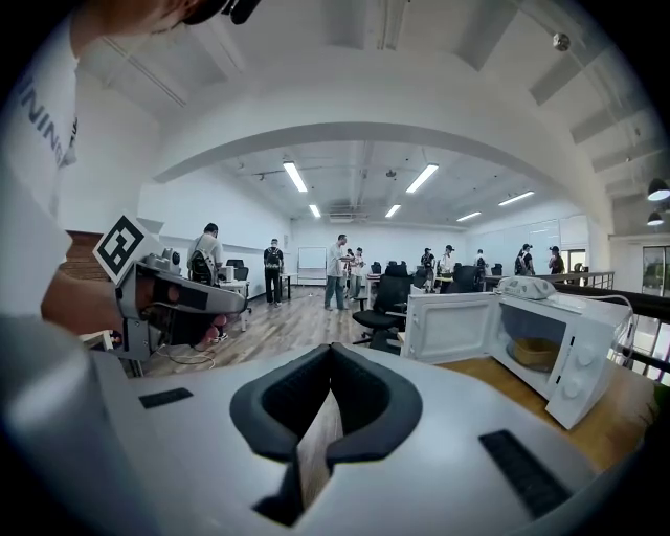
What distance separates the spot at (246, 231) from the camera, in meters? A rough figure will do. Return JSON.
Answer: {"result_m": 3.5}
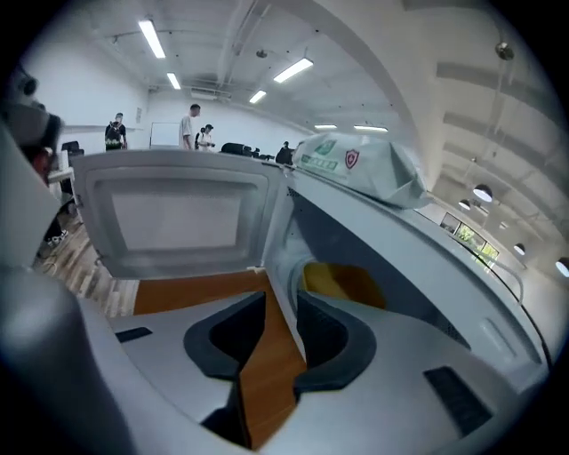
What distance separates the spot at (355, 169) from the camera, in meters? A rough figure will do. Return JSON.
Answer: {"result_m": 0.1}
